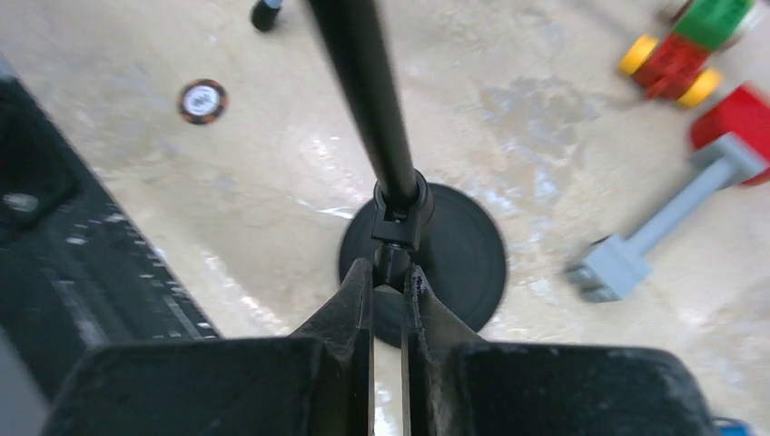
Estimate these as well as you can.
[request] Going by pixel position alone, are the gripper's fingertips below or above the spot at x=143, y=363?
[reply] The gripper's fingertips appear above the spot at x=143, y=363 in the photo.
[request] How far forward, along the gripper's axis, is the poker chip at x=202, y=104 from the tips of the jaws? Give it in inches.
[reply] About 8.0 inches.
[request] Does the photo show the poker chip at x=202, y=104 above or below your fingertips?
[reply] In the photo, the poker chip at x=202, y=104 is above the fingertips.
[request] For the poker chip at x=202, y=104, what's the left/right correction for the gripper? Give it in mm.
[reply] Close to 151 millimetres to the left.
